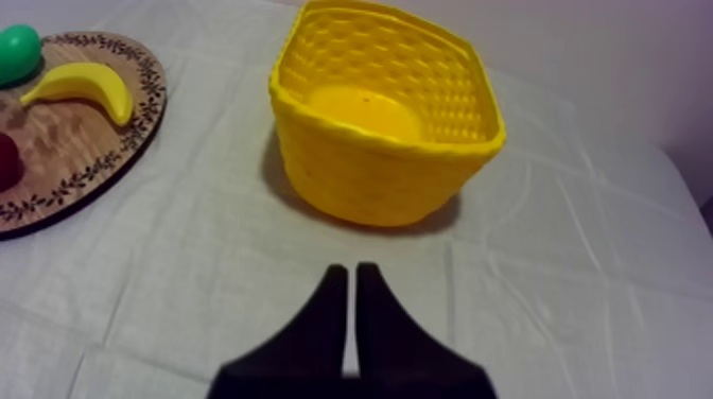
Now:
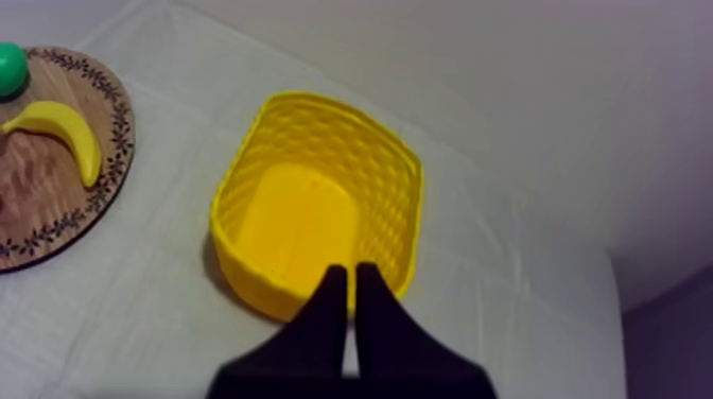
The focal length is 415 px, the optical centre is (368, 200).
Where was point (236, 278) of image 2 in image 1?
[311, 163]
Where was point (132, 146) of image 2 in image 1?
[164, 90]
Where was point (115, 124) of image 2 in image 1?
[142, 76]
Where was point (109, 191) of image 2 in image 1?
[146, 129]
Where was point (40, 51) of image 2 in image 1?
[53, 38]
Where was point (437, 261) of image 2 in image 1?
[510, 159]
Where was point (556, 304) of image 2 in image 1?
[634, 193]
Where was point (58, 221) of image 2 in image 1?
[90, 166]
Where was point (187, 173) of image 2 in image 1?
[228, 107]
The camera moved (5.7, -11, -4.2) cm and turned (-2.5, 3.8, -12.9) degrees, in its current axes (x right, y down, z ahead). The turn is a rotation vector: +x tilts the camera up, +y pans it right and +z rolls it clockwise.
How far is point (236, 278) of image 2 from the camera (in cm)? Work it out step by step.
Match in image 1: (311, 163)
Lens distortion: too large to triangulate
Depth ≈ 31.6 cm
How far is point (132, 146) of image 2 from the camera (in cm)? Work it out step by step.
Match in image 1: (164, 90)
Lens distortion: too large to triangulate
Depth ≈ 37.8 cm
